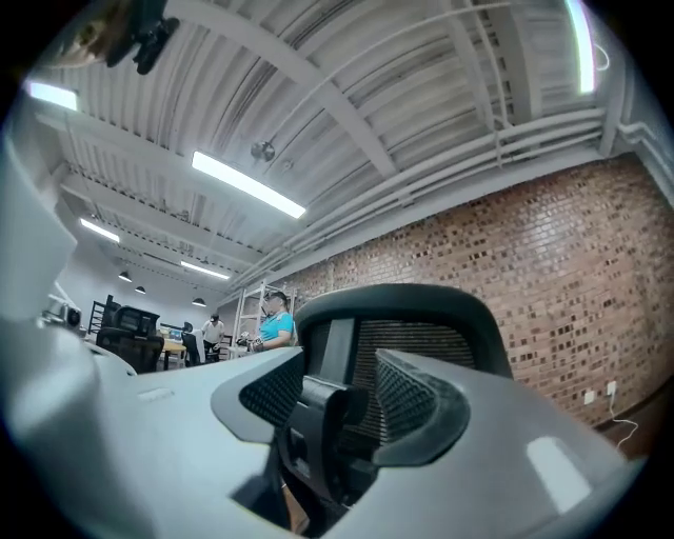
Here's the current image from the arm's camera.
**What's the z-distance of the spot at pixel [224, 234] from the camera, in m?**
2.782 meters

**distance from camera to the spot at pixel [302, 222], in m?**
2.601 meters

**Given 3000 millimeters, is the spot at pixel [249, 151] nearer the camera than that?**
yes

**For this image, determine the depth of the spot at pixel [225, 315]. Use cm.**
461.1 centimeters

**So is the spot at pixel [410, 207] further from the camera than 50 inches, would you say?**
yes

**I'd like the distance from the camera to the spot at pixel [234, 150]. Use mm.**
1353 millimeters

